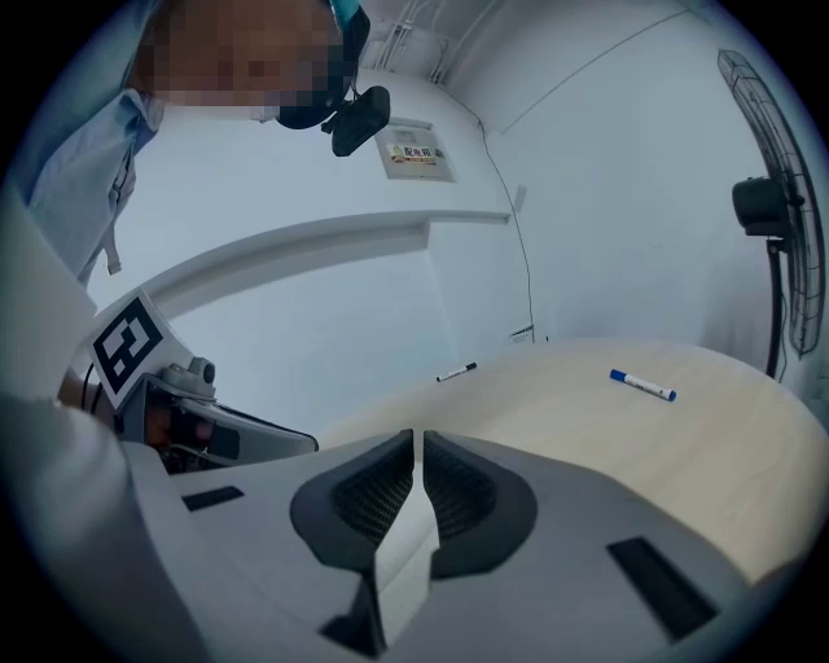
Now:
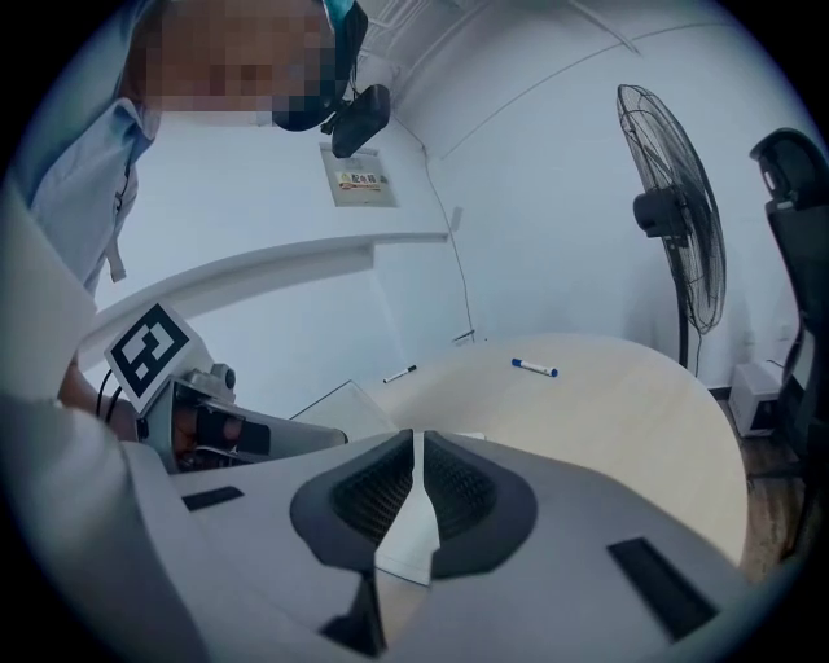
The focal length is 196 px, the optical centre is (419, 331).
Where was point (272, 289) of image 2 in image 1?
[317, 267]
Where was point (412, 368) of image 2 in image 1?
[471, 366]
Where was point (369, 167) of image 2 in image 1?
[423, 141]
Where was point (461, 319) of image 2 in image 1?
[522, 311]
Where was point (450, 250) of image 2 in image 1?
[512, 232]
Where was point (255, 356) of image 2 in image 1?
[295, 338]
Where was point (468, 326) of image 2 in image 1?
[528, 320]
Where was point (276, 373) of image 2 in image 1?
[316, 357]
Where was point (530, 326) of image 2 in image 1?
[599, 327]
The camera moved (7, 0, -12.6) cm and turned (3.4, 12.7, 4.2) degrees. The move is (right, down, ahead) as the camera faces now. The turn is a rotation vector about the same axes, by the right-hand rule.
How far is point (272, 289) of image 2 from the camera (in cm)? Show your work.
Match in image 1: (317, 267)
Lens distortion: too large to triangulate
Estimated depth ≈ 87.8 cm
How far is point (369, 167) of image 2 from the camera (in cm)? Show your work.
Match in image 1: (423, 141)
Lens distortion: too large to triangulate
Estimated depth ≈ 120.7 cm
